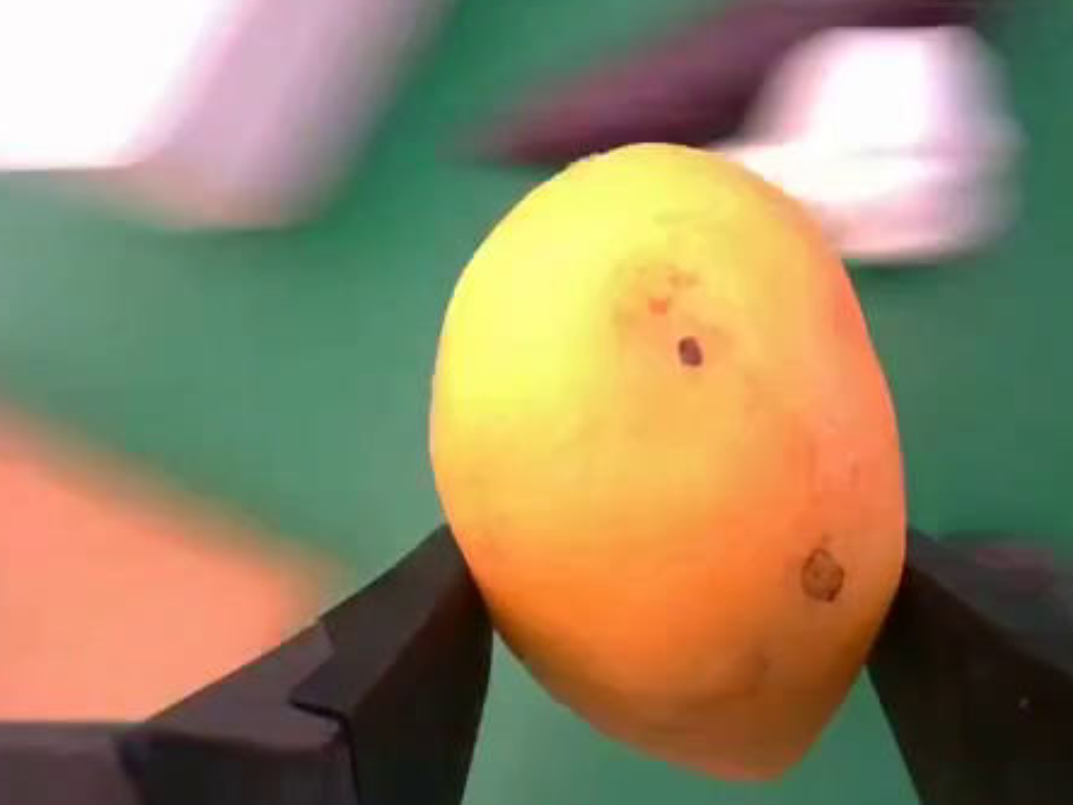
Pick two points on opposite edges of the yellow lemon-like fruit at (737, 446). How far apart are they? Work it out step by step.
Real size ≈ 5.1 cm
Opposite edges: (461, 545), (887, 393)
Size in the image = √((887 - 461)² + (545 - 393)²) = 452 px
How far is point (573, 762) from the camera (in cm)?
26.1
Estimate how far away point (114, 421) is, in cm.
30.9
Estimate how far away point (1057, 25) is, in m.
0.241
